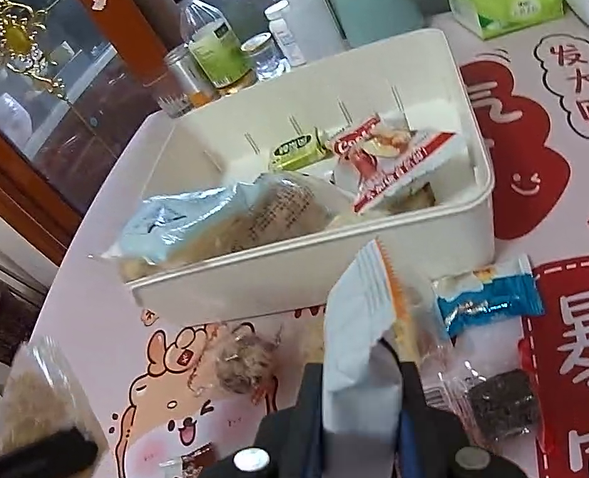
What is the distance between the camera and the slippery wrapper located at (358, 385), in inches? roughly 3.4 in
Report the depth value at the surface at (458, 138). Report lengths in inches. roughly 11.7 in
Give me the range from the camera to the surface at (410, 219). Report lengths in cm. roughly 24.5 cm
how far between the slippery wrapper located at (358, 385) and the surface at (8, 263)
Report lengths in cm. roughly 172.8 cm
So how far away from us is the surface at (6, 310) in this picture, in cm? roughly 123.6 cm
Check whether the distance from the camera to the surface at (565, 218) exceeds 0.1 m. yes
